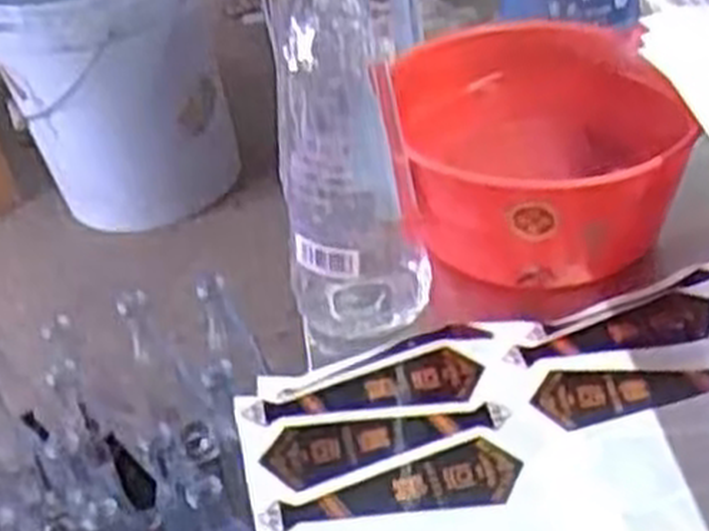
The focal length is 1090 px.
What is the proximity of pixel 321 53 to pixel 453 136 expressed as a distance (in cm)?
17.6

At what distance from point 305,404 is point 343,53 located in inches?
6.32

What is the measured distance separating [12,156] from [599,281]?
4.849 ft

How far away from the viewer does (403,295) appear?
0.57 meters

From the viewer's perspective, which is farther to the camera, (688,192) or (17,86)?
(17,86)

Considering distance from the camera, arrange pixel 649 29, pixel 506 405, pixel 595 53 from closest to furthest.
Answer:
1. pixel 506 405
2. pixel 649 29
3. pixel 595 53

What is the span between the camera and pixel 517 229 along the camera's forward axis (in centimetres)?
53.6

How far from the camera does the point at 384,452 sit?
18.96 inches

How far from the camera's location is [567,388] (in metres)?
0.50

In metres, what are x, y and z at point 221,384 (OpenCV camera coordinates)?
(-0.115, 0.105, 0.992)

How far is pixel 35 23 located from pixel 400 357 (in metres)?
1.19

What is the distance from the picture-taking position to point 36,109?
1.75m

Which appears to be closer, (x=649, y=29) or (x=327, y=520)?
(x=327, y=520)

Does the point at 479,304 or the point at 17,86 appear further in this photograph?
the point at 17,86

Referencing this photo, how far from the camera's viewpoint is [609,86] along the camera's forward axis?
2.107 ft

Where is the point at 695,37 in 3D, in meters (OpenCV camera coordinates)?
(0.177, -0.119, 0.554)

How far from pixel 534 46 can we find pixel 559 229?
0.526 ft

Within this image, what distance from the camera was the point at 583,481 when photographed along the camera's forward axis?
45.9 cm

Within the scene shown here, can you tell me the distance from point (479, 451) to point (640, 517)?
0.251 ft

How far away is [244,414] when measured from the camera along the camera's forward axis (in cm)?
50.9

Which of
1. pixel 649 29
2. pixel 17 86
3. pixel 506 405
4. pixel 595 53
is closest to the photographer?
pixel 506 405

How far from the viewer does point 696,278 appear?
55.1 cm

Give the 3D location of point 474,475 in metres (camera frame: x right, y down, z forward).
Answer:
(0.051, 0.090, 0.465)
